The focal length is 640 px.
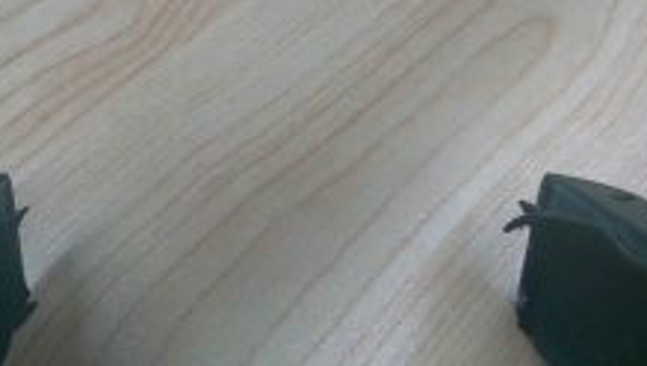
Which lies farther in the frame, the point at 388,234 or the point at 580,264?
the point at 388,234

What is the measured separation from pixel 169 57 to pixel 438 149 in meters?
0.054

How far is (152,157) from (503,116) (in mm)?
67

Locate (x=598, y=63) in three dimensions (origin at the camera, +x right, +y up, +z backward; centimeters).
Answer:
(5.3, 2.3, -13.8)

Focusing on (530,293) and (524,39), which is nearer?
(530,293)

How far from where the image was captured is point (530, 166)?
12.5cm

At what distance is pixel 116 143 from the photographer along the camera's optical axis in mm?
114

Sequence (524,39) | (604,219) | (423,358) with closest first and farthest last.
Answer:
(604,219), (423,358), (524,39)

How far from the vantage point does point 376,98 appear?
4.98 inches

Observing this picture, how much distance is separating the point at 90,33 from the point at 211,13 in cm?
2.5

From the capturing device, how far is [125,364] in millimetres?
97

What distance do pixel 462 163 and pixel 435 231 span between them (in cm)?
1.5

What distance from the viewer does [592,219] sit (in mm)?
83

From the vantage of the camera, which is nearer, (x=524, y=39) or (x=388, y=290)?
(x=388, y=290)

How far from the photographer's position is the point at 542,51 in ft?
0.451

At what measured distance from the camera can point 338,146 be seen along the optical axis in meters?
0.121

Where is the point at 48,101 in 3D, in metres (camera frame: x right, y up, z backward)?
(-0.052, 0.015, -0.116)

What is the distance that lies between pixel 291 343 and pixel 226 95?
0.160ft

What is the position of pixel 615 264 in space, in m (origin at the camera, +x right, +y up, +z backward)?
(0.033, -0.010, -0.079)

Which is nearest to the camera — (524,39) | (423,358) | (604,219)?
(604,219)

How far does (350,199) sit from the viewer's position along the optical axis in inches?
4.58

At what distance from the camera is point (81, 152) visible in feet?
0.369
